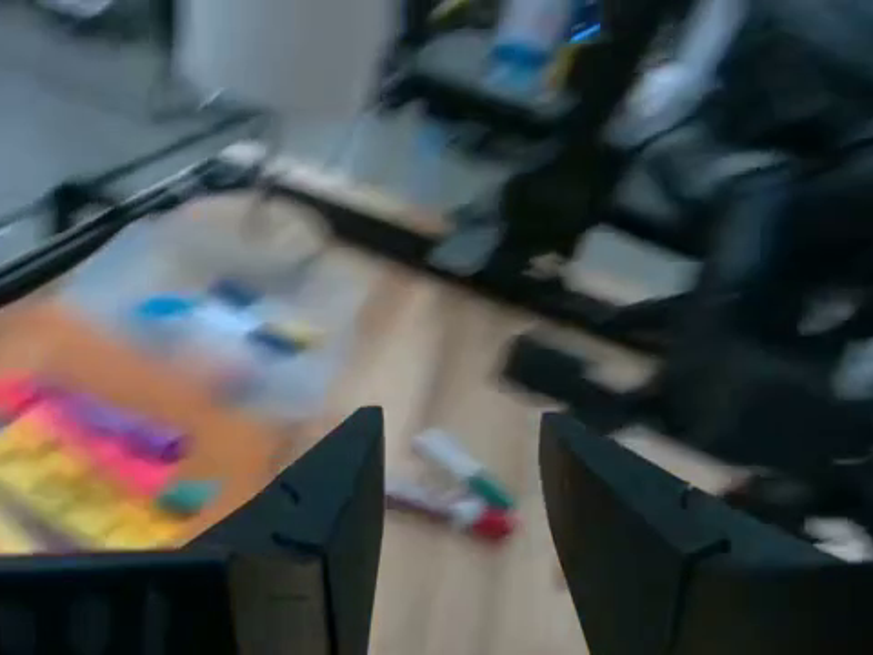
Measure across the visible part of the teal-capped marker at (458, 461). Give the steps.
Physical span: about 8.5 cm
Edge pixels: (420, 434), (513, 502)
Span in the image = sqrt((513 - 420)^2 + (502 - 434)^2) = 115 px
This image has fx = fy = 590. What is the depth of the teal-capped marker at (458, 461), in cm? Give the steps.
Distance from the camera = focal length * physical span / span in the image = 590 * 8.5 / 115 = 43.6 cm
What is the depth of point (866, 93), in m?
0.23
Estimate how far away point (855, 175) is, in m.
0.21
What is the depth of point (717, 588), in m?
0.06
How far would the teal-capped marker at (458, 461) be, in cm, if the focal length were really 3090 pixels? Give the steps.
Distance from the camera = focal length * physical span / span in the image = 3090 * 8.5 / 115 = 228.4 cm
